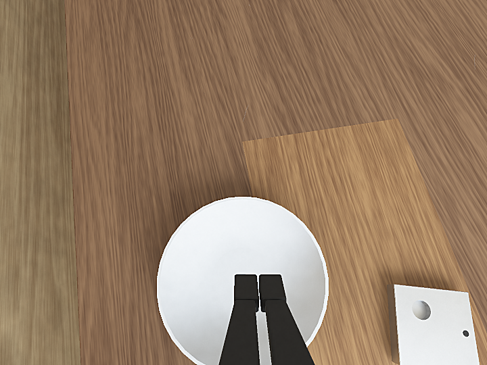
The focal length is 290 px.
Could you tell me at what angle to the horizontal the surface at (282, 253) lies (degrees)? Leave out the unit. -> 30
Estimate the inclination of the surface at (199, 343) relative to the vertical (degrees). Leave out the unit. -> 38
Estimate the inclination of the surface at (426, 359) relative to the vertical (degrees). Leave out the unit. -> 90
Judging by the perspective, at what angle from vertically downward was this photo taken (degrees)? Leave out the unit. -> 21
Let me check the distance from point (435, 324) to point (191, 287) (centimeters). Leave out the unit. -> 25
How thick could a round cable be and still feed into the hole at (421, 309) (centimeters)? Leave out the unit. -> 2
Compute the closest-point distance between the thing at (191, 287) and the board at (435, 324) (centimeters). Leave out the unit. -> 8
